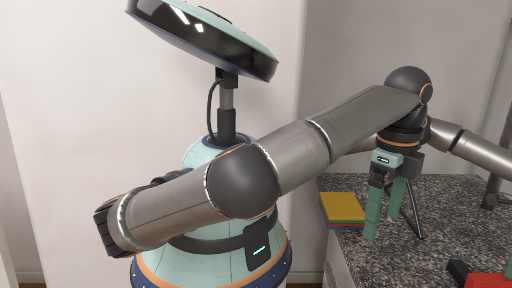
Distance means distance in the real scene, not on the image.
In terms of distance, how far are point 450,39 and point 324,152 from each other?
1632 mm

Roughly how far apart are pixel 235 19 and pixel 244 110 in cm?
27.9

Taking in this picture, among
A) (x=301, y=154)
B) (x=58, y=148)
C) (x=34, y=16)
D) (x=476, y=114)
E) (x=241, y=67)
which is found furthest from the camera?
(x=476, y=114)

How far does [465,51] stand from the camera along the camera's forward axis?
5.750ft

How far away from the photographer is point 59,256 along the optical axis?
1.374 m

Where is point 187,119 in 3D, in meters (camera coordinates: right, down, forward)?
(-0.221, -0.079, 1.188)

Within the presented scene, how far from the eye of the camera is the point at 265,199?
40.0 centimetres

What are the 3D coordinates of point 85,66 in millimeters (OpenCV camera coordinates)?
(-517, -235, 1114)

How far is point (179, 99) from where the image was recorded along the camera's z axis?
1162 mm

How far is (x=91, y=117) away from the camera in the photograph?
1175 millimetres

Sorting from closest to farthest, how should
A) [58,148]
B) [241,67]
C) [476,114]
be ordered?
[241,67], [58,148], [476,114]

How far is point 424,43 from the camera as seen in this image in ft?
5.683

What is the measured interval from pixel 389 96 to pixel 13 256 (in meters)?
2.371

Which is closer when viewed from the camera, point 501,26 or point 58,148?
point 58,148

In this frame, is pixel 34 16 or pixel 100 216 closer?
pixel 100 216

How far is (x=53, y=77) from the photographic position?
1124 mm

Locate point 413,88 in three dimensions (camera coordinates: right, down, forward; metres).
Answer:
(0.217, -0.076, 0.506)

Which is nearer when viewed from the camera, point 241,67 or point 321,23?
point 241,67

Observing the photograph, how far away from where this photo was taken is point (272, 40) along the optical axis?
1.103 metres

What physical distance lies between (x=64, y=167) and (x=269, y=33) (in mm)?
810

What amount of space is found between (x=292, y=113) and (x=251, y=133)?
0.149m

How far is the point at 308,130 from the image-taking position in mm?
423

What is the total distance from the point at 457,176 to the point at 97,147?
56.13 inches
